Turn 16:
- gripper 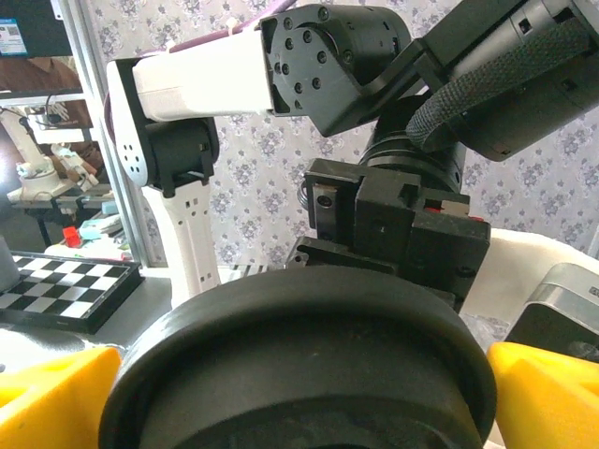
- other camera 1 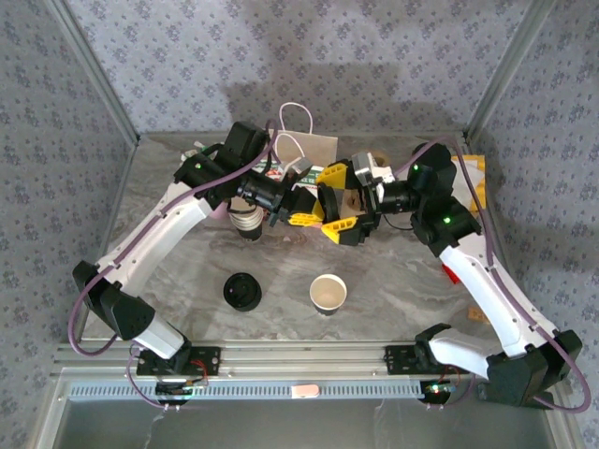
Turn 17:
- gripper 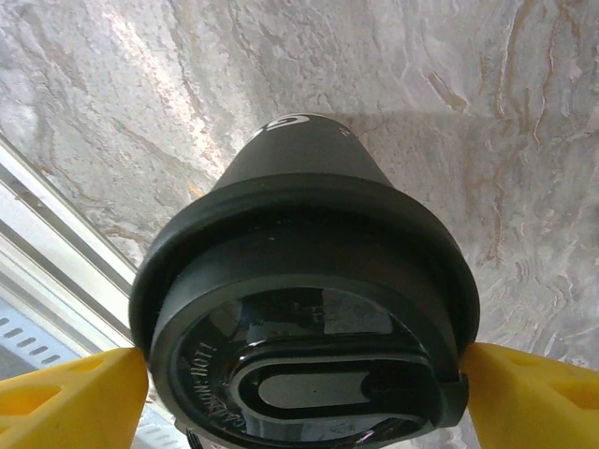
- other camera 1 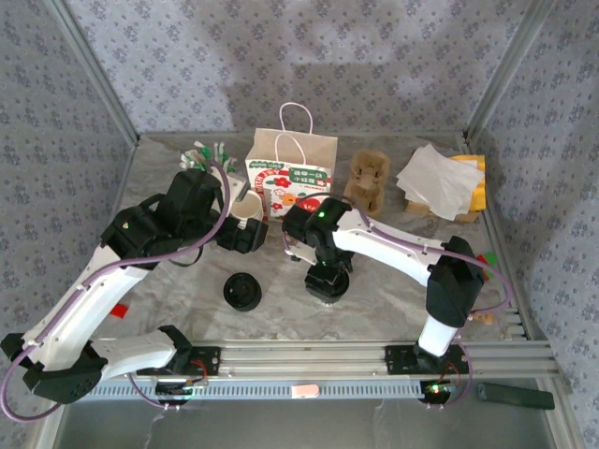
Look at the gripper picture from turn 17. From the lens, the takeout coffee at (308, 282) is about 2.6 inches away.
